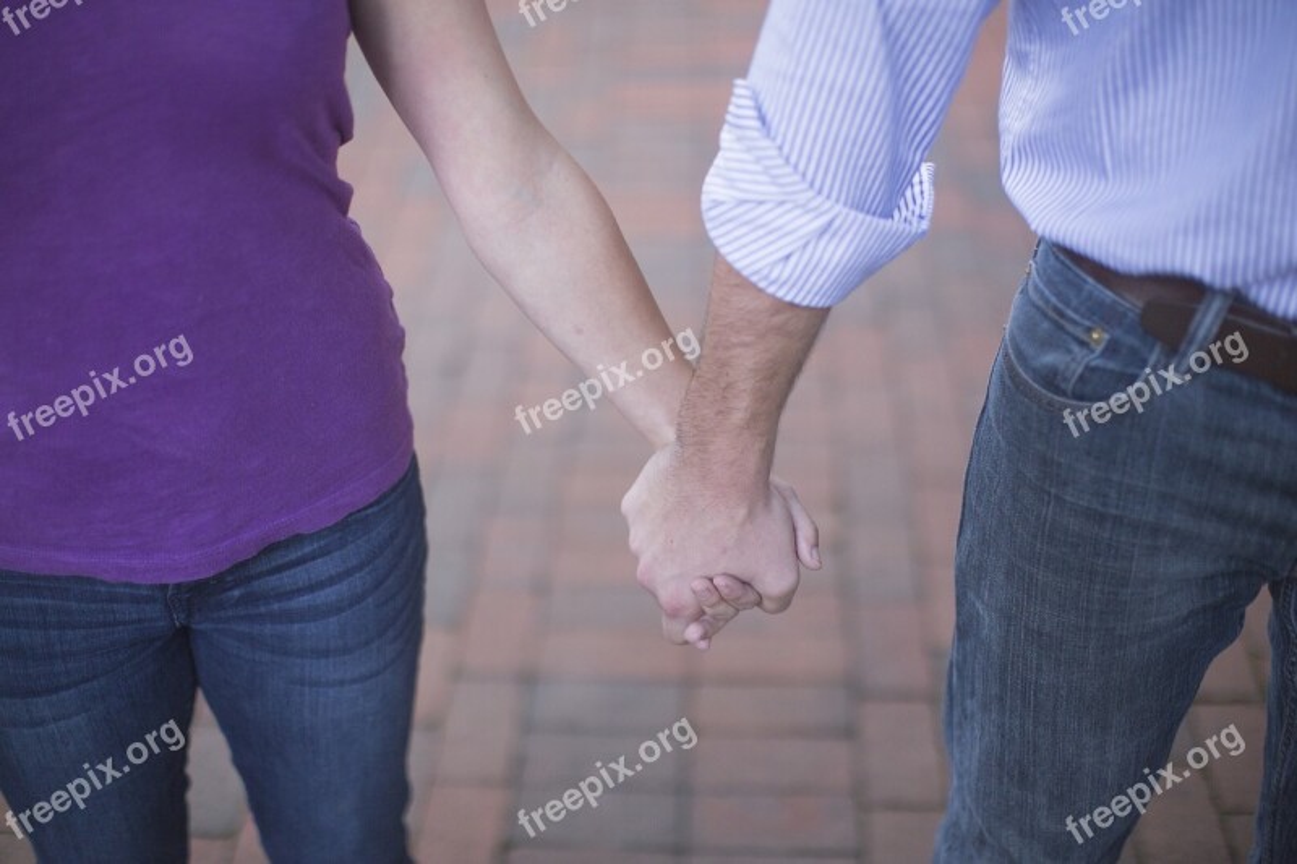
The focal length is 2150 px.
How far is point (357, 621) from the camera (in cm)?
156.8
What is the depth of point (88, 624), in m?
1.496
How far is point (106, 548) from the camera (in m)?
1.475
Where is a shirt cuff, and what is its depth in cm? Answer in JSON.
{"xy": [798, 216], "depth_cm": 144.0}
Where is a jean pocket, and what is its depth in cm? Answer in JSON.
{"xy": [1075, 346], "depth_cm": 141.1}
